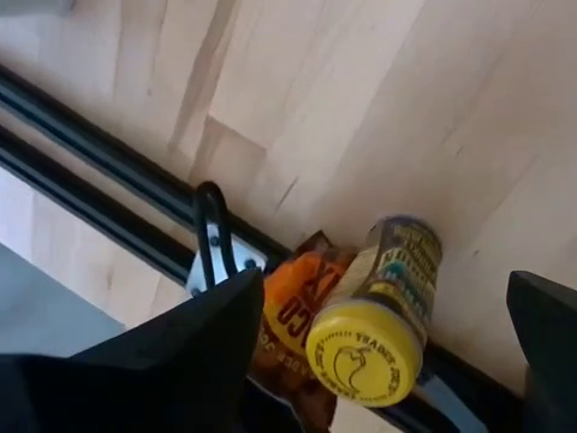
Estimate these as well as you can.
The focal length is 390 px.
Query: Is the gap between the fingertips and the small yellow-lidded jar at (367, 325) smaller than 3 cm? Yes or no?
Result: no
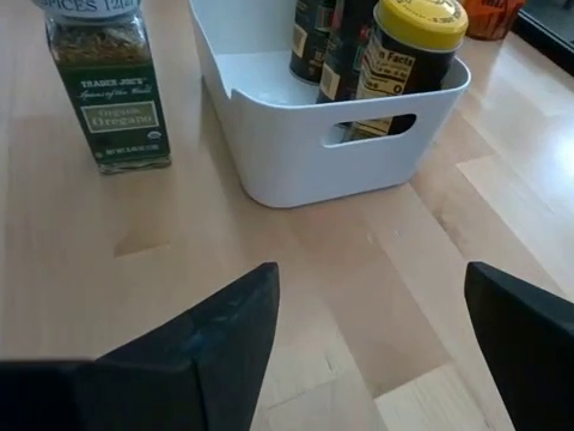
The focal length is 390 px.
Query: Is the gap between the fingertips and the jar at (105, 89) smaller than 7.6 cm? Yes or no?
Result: no
